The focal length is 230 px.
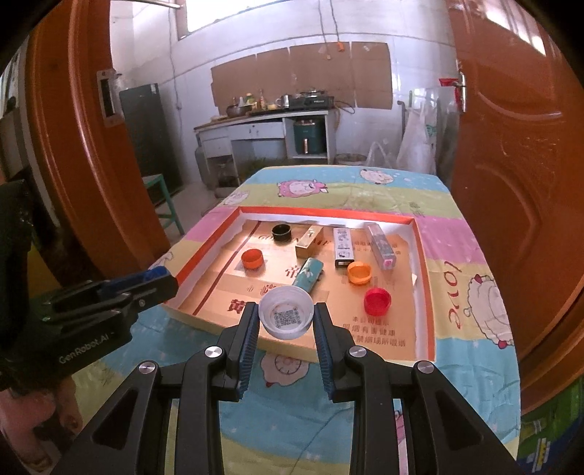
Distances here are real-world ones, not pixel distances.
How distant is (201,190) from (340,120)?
66.79 inches

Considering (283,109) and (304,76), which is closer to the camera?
(283,109)

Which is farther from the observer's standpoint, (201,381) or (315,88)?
(315,88)

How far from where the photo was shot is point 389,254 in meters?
0.26

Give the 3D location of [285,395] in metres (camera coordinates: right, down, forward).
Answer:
(-0.002, 0.129, 0.170)

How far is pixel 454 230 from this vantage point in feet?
1.04

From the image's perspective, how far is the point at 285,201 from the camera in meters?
0.46

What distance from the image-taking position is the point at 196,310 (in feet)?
0.85

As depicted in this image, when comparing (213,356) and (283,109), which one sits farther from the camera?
(283,109)

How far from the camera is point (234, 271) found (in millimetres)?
304

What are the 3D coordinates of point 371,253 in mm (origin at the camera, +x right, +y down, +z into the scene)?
(115, 4, 298)

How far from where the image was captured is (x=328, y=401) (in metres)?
0.16

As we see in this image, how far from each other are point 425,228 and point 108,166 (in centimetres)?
51.3

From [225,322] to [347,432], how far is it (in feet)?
0.57

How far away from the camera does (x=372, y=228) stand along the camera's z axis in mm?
315

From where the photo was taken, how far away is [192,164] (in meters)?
2.54

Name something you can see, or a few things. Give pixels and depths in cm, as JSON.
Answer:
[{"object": "QR-coded white cap", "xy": [286, 316], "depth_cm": 12.2}]

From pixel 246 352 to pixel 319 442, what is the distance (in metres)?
0.13
